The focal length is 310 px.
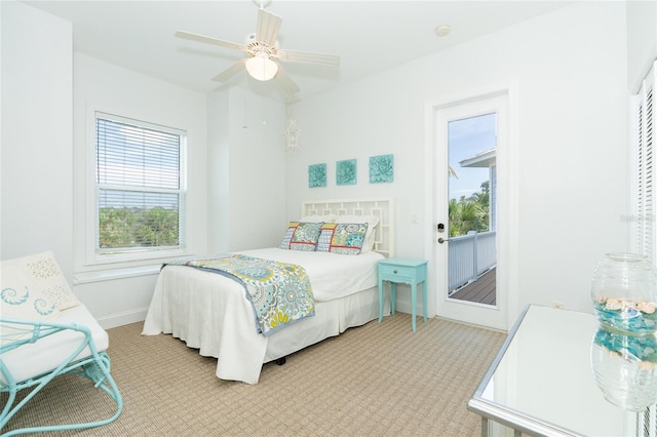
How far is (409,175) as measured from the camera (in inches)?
137

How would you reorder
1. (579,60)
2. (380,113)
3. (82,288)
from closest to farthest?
(579,60) < (82,288) < (380,113)

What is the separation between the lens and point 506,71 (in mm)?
2865

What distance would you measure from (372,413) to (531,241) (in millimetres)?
2033

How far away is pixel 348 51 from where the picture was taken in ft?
10.6

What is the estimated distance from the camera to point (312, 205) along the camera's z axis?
14.3 feet

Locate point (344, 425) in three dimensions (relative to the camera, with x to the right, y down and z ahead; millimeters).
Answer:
(85, 1107, 1679)

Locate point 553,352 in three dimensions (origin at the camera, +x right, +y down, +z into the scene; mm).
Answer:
(898, 534, 1249)

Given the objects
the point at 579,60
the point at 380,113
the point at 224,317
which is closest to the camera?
the point at 224,317

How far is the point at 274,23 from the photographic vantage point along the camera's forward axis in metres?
1.99

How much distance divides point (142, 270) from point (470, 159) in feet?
12.4

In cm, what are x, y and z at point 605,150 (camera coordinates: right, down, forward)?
(214, -53, 242)

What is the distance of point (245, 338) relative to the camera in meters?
2.11

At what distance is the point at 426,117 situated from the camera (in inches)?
131

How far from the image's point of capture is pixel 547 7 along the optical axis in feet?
8.43

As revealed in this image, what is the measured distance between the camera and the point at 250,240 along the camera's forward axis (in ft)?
14.2

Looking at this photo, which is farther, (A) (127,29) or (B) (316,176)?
(B) (316,176)

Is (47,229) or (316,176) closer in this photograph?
(47,229)

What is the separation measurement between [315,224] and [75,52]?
3.02 m

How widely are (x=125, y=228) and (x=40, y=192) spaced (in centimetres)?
112

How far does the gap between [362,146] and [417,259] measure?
1.53 metres

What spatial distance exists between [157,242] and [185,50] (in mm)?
2246

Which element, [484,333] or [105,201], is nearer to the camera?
[484,333]
